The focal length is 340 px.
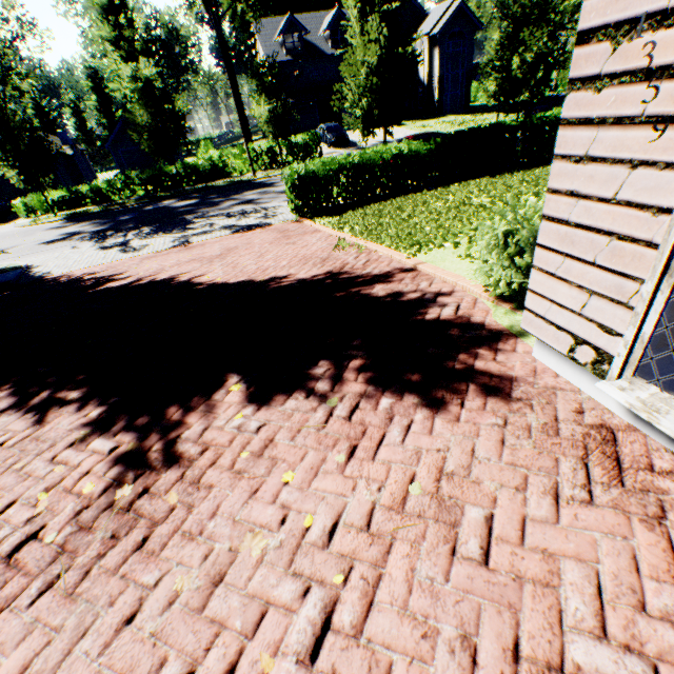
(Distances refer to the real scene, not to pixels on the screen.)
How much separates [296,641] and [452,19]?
151 ft

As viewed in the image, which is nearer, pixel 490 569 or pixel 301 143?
pixel 490 569

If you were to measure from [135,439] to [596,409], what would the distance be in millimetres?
3824

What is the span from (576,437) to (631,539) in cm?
68

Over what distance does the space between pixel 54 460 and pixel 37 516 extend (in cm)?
59

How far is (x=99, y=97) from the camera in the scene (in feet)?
197

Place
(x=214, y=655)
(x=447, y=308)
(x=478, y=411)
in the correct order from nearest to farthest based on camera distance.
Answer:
(x=214, y=655) → (x=478, y=411) → (x=447, y=308)

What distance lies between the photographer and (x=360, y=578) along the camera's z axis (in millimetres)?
1835

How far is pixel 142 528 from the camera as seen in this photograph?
2.30 meters

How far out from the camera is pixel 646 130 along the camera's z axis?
1.72 m

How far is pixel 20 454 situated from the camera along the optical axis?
313cm

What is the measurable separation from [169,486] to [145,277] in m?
7.56

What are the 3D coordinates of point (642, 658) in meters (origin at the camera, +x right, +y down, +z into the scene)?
(1.29, 1.36, 1.42)

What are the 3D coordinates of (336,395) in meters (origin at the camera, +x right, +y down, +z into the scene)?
(0.00, 0.54, 3.12)

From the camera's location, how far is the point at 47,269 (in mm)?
12188

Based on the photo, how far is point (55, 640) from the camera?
5.96ft

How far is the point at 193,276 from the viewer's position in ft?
25.5

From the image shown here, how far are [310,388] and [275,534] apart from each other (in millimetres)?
1377

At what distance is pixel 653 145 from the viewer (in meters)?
1.71

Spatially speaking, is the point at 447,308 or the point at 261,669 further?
the point at 447,308

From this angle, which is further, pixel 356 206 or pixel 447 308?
pixel 356 206

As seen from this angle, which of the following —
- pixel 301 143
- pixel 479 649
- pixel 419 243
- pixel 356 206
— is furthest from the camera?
pixel 301 143

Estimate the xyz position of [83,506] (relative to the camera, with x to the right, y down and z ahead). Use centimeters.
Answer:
(-190, 127, 253)
